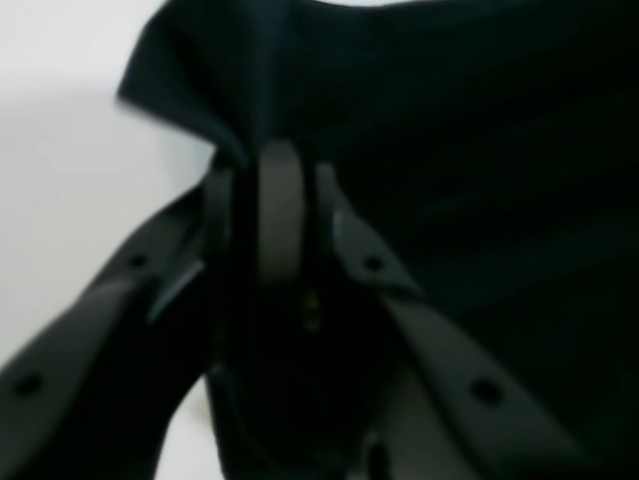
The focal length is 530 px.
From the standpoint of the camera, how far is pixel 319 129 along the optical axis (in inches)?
6.22

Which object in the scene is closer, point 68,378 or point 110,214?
point 68,378

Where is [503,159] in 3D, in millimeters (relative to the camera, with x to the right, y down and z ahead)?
(56, -25, 170)

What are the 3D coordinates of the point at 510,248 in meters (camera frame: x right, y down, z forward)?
(0.058, 0.002, 0.171)

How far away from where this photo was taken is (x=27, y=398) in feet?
0.19

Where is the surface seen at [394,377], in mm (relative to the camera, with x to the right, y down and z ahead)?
(10, 19, 76)

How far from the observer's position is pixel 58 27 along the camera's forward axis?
0.17 m

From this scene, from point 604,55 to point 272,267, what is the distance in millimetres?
136

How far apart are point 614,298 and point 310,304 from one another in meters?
0.12

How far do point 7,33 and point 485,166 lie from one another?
0.553 feet

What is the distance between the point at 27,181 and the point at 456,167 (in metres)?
0.14

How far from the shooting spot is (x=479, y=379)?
6.9cm

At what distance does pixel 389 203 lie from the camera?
167 mm

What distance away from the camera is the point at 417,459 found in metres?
0.07

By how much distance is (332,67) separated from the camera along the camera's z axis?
6.23 inches

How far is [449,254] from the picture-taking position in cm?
16.9

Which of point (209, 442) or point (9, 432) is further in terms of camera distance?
point (209, 442)

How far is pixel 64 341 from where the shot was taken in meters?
0.07

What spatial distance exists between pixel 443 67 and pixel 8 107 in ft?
0.48

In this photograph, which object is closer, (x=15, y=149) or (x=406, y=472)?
(x=406, y=472)
